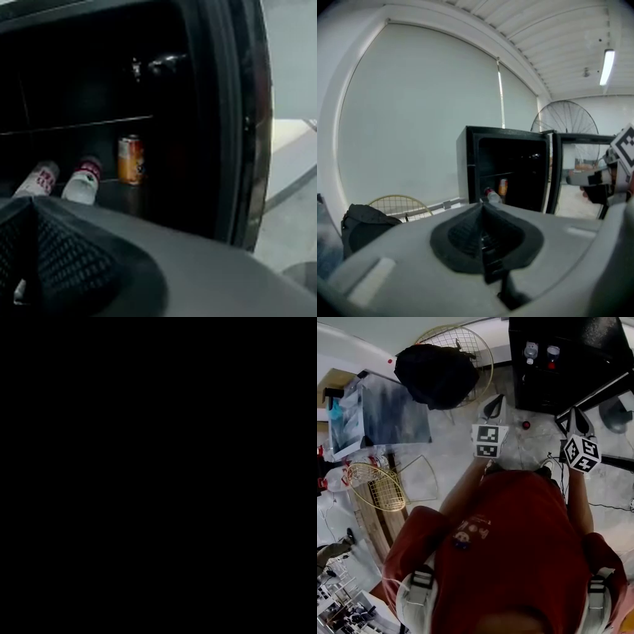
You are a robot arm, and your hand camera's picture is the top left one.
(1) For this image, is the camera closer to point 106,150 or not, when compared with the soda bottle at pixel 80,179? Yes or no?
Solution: no
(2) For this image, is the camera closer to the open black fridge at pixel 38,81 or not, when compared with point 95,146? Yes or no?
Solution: yes
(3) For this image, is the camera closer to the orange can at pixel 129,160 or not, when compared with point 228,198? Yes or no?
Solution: no
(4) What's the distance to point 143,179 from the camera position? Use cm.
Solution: That's 57.1 cm.
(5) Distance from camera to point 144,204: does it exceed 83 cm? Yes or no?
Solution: no
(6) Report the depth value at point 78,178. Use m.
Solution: About 0.484 m from the camera.
